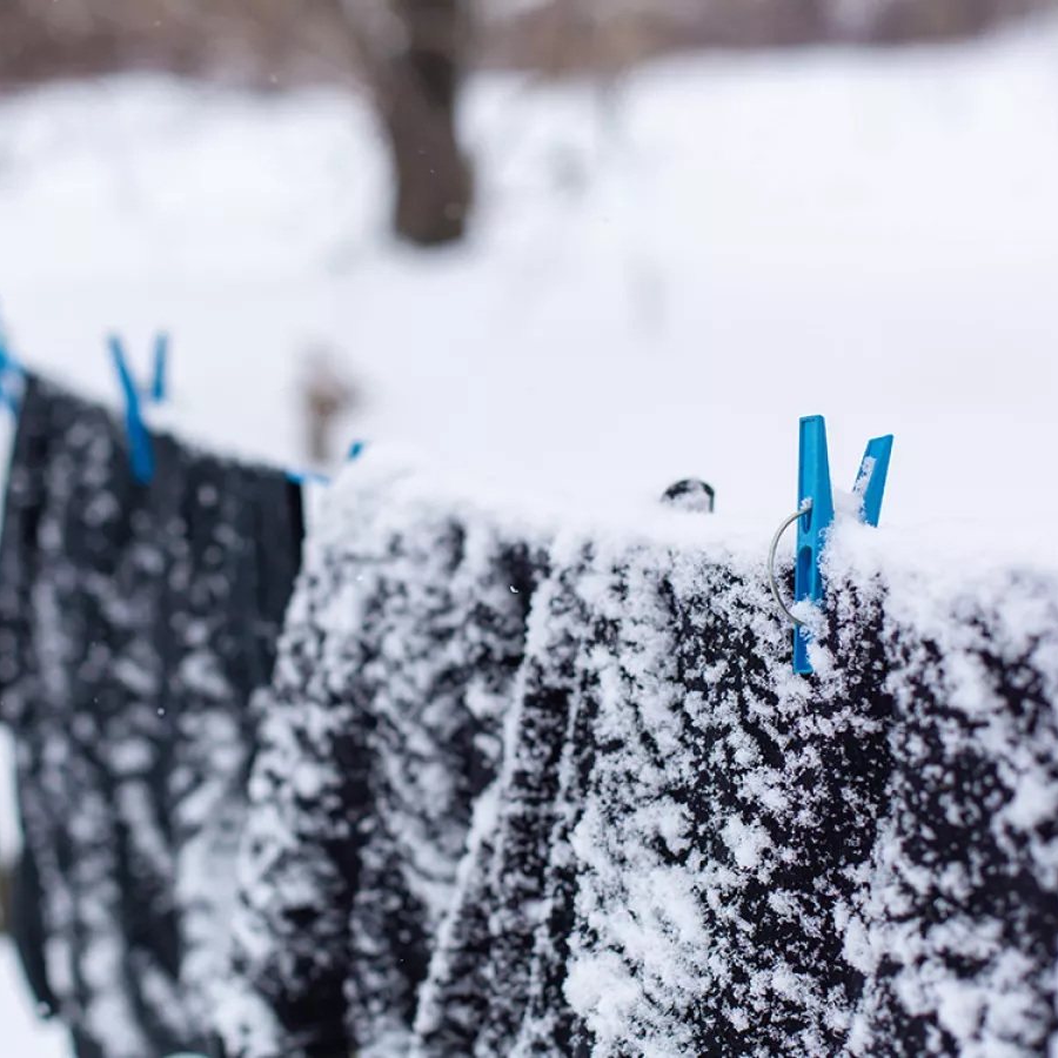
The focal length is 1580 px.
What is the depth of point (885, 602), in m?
0.443
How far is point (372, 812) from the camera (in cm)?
66.2
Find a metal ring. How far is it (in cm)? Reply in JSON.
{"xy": [774, 562], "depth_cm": 47.3}
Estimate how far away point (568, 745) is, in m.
0.551
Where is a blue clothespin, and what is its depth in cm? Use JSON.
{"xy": [827, 514], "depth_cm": 45.9}
